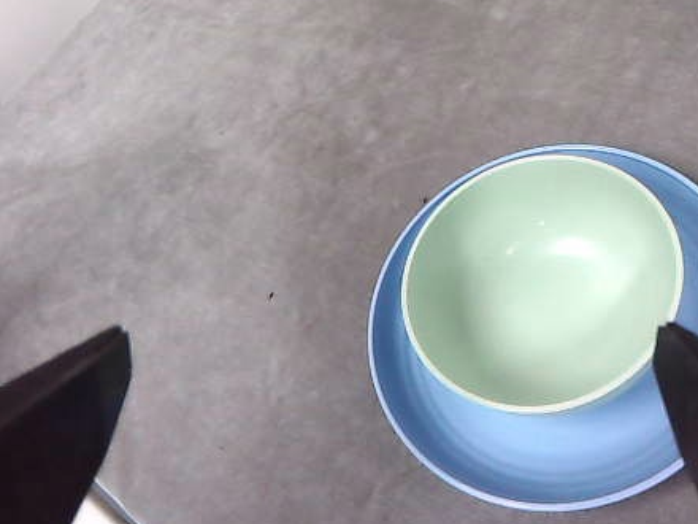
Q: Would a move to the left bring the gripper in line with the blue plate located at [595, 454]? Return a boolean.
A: false
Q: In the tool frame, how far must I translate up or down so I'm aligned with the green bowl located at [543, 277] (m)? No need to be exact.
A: 0.13 meters down
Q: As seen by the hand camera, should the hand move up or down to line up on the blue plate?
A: down
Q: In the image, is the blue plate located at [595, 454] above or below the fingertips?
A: below
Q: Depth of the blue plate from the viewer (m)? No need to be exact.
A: 0.34 meters
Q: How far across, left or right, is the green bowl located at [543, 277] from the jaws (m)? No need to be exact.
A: 0.09 meters to the right
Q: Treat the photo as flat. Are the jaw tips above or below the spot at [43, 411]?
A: above
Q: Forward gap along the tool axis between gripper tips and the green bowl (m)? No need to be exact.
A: 0.25 meters
